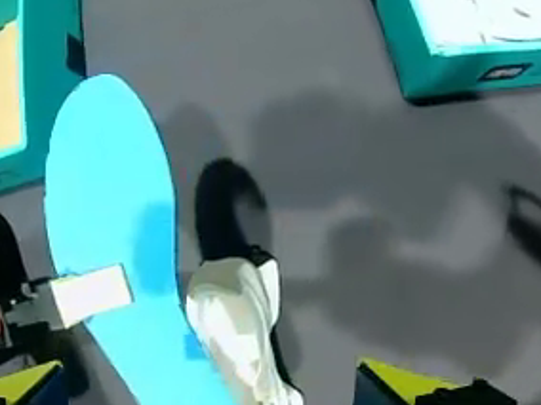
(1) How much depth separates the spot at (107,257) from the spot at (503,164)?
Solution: Relative to the camera, the spot at (503,164) is deeper than the spot at (107,257) by 22 cm.
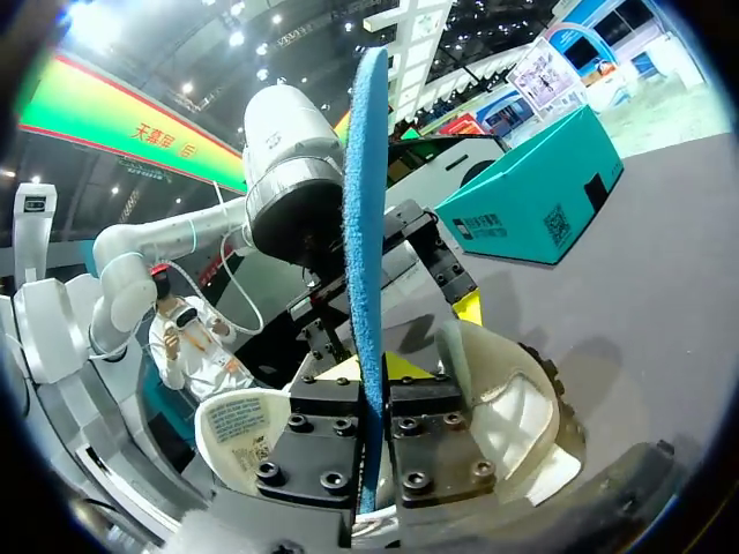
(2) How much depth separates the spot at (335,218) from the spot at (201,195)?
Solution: Relative to the camera, the spot at (201,195) is deeper than the spot at (335,218) by 508 cm.
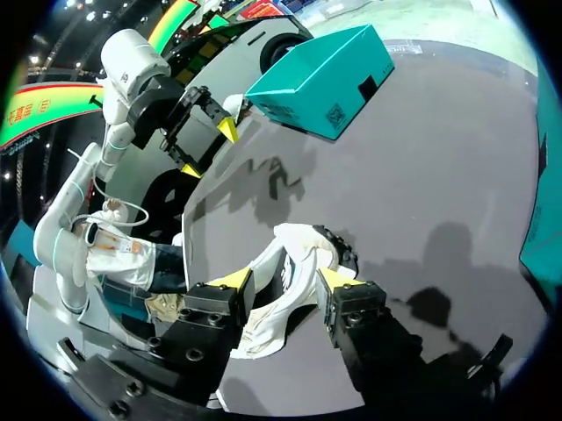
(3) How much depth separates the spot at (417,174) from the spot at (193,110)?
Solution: Relative to the camera, the spot at (193,110) is deeper than the spot at (417,174) by 175 cm.
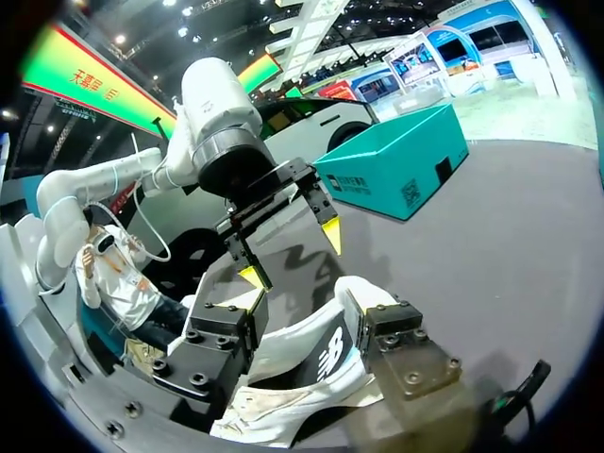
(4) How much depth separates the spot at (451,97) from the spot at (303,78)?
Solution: Relative to the camera, the spot at (303,78) is deeper than the spot at (451,97) by 219 cm.
